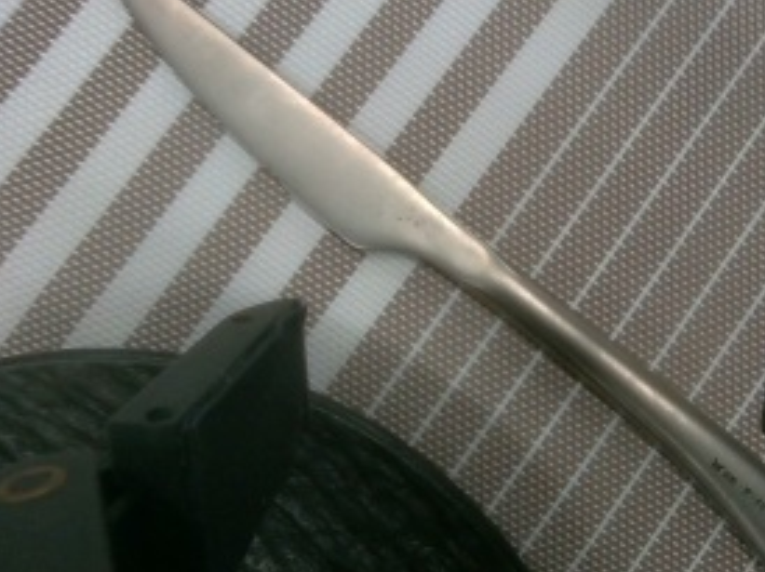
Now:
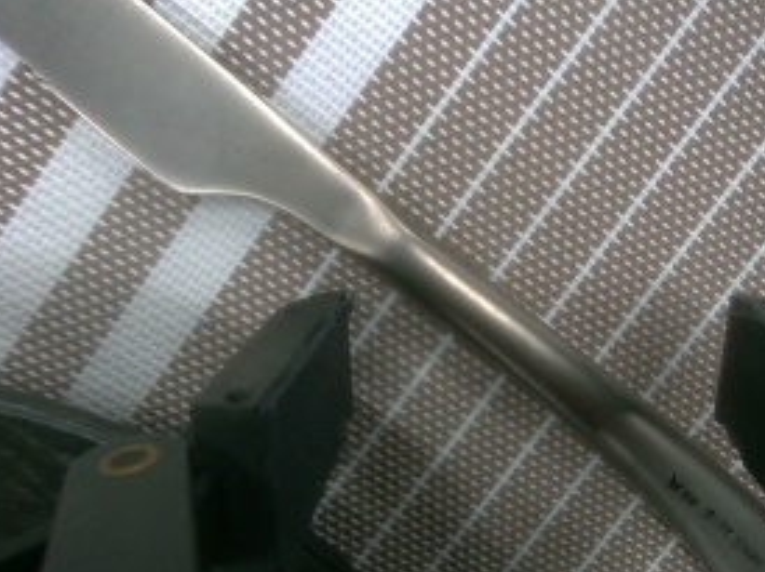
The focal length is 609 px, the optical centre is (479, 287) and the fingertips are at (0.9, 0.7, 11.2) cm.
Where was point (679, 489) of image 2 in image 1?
[721, 470]
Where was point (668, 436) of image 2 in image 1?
[712, 431]
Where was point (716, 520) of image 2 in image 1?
[752, 497]
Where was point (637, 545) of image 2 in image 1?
[692, 526]
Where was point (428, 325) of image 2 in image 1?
[524, 344]
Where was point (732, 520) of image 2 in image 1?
out of view
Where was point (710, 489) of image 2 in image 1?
[750, 465]
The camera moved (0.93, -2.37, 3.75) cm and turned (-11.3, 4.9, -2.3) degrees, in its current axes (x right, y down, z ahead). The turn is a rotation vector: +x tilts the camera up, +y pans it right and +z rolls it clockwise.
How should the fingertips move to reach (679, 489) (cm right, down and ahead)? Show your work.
In image 1: (721, 470)
Lens distortion: small
Without the rotation = (721, 470) rotated by (11.3, -4.9, 2.3) degrees = (650, 349)
Disparity in y = 349 − 489 = -140 px
Pixels from centre = 349 − 287 = 62 px
Depth = (focal length × move down − pixels from centre × move ahead) / disparity = (609 × (-2.37) − 62 × 3.75) / (-140) = (-1443.33 − 232.5) / (-140) = -1675.83 / (-140) = 12.0 cm
Right of the camera = (x − centre x) × depth / focal length = (679 − 479) × 12.0 / 609 = 3.9 cm
Down from the camera = (y − centre y) × depth / focal length = (489 − 287) × 12.0 / 609 = 4.0 cm
Offset = (right, down, depth) − fingertips = (3.9, 4.0, 12.0) − (0.9, 0.7, 11.2) = (3.0, 3.3, 0.8) cm
Would closing now pinch that exact spot? no
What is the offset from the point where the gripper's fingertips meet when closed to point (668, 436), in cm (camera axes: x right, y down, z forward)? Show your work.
In image 1: (712, 431)
Lens distortion: small
Without the rotation = (712, 431) rotated by (11.3, -4.9, 2.3) degrees = (645, 314)
Disparity in y = 314 − 436 = -122 px
Pixels from centre = 314 − 287 = 27 px
Depth = (focal length × move down − pixels from centre × move ahead) / disparity = (609 × (-2.37) − 27 × 3.75) / (-122) = (-1443.33 − 101.25) / (-122) = -1544.58 / (-122) = 12.7 cm
Right of the camera = (x − centre x) × depth / focal length = (668 − 479) × 12.7 / 609 = 3.9 cm
Down from the camera = (y − centre y) × depth / focal length = (436 − 287) × 12.7 / 609 = 3.1 cm
Offset = (right, down, depth) − fingertips = (3.9, 3.1, 12.7) − (0.9, 0.7, 11.2) = (3.0, 2.4, 1.5) cm
Would closing now pinch that exact spot? no
